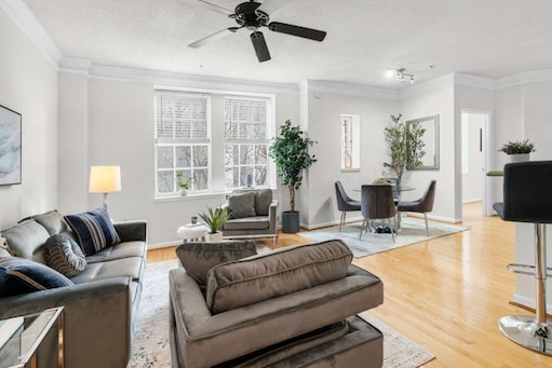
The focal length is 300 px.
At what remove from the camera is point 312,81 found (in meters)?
5.48

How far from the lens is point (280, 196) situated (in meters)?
5.80

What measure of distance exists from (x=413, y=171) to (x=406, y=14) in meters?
3.99

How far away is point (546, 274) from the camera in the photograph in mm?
1980

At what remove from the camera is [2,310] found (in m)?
1.48

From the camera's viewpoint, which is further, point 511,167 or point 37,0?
point 37,0

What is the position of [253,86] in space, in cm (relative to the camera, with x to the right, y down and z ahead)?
(-40, -177, 541)

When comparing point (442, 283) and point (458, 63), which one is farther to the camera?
point (458, 63)

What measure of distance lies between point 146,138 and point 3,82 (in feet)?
7.30

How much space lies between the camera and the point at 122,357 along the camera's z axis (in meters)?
1.64

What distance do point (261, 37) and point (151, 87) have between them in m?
2.80

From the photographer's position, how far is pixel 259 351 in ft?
4.02

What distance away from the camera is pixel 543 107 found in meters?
5.04

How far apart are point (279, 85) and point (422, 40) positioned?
2.67 meters

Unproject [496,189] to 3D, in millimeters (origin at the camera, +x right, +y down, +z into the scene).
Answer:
(4468, 104, 5855)

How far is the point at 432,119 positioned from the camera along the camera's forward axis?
5.72m

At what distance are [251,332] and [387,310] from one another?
1.89 metres

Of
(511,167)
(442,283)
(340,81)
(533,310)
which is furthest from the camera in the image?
(340,81)

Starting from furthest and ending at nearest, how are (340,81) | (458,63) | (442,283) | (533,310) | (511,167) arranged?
1. (340,81)
2. (458,63)
3. (442,283)
4. (533,310)
5. (511,167)

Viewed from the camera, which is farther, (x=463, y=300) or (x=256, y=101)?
(x=256, y=101)

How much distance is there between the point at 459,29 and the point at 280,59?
7.56ft

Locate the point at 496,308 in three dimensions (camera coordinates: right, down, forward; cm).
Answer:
(185, 103, 248)

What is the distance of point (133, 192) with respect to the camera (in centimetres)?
474
